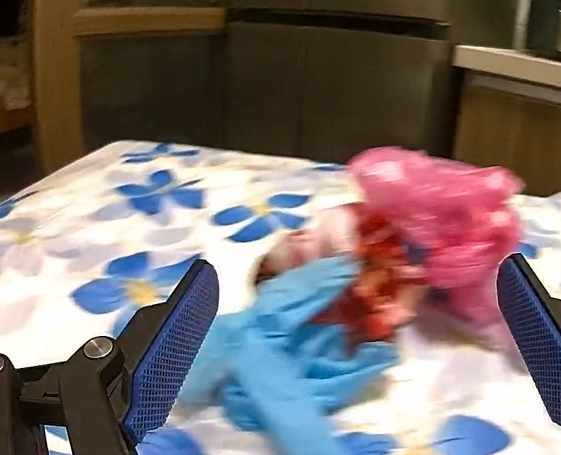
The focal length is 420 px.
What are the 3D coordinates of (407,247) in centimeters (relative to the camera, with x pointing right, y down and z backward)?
(7.2, 1.2, -23.2)

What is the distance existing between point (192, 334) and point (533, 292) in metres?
0.084

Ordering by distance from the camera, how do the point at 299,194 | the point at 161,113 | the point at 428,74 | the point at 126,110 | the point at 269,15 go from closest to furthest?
the point at 299,194
the point at 428,74
the point at 269,15
the point at 126,110
the point at 161,113

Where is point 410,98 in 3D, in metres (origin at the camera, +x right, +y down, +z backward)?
(0.279, -0.278, -0.833)

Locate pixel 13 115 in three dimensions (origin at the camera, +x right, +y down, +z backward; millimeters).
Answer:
(-1133, -392, -1416)

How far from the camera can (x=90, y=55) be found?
3.253 feet

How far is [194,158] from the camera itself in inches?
20.13

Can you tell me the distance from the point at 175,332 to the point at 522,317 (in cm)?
8.2

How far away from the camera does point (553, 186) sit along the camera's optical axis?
0.782 metres

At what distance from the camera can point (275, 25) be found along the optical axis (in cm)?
103.5

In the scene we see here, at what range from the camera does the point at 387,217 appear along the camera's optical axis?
23.4 centimetres

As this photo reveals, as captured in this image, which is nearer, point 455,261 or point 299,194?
point 455,261

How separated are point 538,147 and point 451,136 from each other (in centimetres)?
22.0

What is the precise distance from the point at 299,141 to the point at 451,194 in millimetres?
916

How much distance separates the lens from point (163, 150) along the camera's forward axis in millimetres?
538

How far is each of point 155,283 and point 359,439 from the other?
0.546 ft

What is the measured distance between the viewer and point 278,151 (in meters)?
1.178

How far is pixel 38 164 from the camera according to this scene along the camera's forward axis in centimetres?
104.4

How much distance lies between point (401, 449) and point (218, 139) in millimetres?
1316

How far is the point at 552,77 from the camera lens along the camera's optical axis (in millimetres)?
690

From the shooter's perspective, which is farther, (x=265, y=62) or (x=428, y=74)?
(x=265, y=62)

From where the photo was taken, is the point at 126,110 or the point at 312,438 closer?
the point at 312,438

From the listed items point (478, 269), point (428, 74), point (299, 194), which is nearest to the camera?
point (478, 269)
